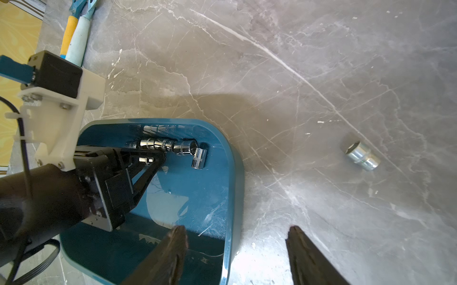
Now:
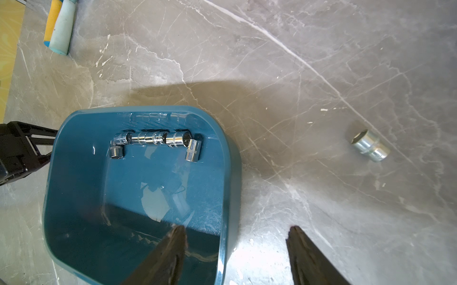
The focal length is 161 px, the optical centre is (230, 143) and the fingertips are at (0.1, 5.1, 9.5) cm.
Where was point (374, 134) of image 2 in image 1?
[366, 145]
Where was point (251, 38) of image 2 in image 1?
[254, 55]
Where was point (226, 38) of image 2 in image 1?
[230, 55]
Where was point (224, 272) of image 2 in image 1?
[228, 274]
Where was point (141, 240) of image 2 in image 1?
[148, 243]
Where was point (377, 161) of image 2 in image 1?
[369, 170]
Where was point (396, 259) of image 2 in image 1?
[389, 263]
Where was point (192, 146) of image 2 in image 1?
[198, 155]
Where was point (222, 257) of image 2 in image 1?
[226, 260]
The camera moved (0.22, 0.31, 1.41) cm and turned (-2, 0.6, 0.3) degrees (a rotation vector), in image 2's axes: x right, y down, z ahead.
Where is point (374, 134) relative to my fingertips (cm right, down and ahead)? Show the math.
Match in image 1: (366, 145)
Lens distortion: small
With the camera's turn undone = (366, 145) rotated by (2, -0.6, -0.3) degrees = (363, 139)
Parallax in x = 363 - 374 = -11 px
Pixels from centre = 363 - 230 = 133 px
Depth = (focal length * move right - pixels from centre * move ahead) / parallax = (161 * 0.22 - 133 * 1.41) / (-11) = (35.42 - 187.53) / (-11) = -152.11 / (-11) = 13.8 cm
Right of the camera = (x - centre x) * depth / focal length = (374 - 230) * 13.8 / 161 = 12.3 cm
Down from the camera = (y - centre y) * depth / focal length = (134 - 143) * 13.8 / 161 = -0.8 cm
Offset = (right, down, depth) - fingertips = (12.3, -0.8, 13.8) - (0.1, 5.1, 9.5) = (12.2, -5.9, 4.3) cm
Between the fingers? no
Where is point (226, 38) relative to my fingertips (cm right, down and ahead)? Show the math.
Match in image 1: (230, 55)
Lens distortion: small, but non-square pixels can throw off triangulation
Estimated depth ~ 21.1 cm
Right of the camera ~ -0.6 cm
Down from the camera ~ -12.9 cm
Offset = (right, down, depth) - fingertips = (-0.6, -12.9, 21.1) - (0.1, 5.1, 9.5) = (-0.7, -18.0, 11.6) cm
Between the fingers? no
